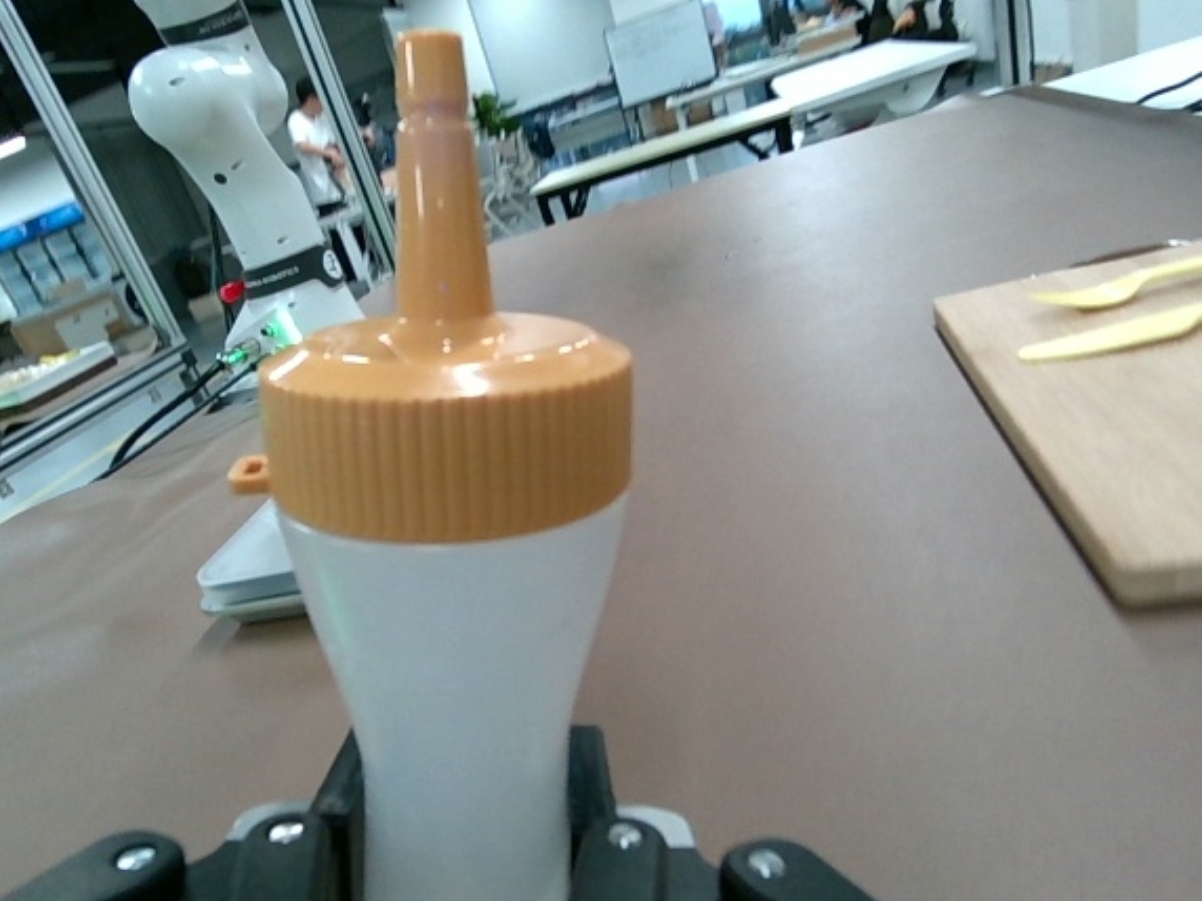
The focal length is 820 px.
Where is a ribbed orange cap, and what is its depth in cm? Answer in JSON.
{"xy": [452, 421], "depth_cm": 8.6}
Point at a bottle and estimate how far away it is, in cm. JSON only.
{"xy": [448, 471], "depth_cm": 8.7}
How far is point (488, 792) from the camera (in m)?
0.110
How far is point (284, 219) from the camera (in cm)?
99.0
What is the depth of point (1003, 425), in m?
0.401
